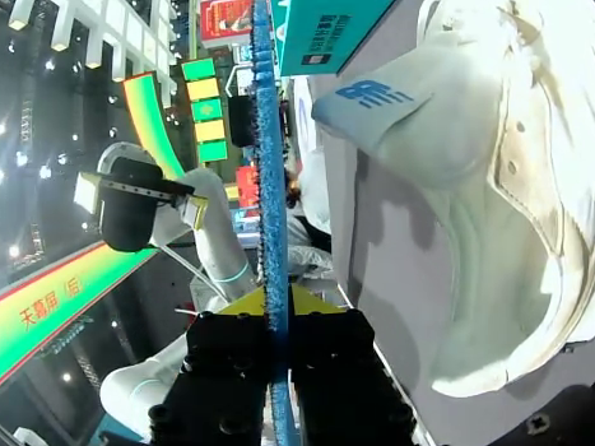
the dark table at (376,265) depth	0.524 m
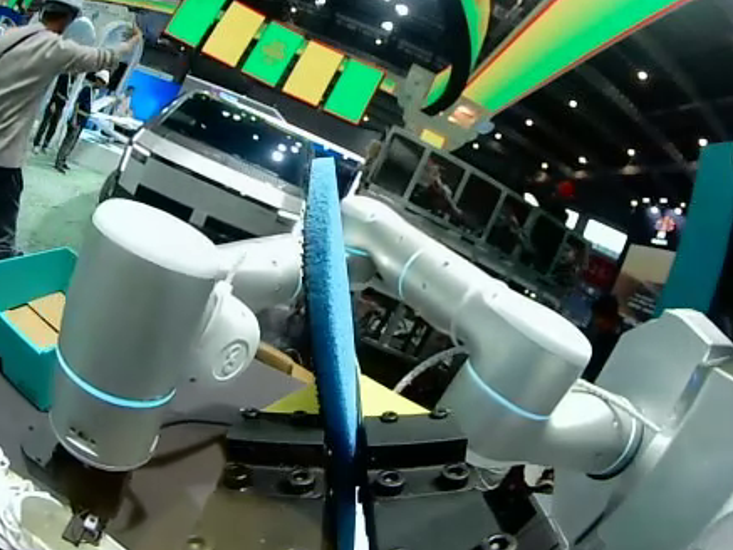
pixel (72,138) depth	3.554 m
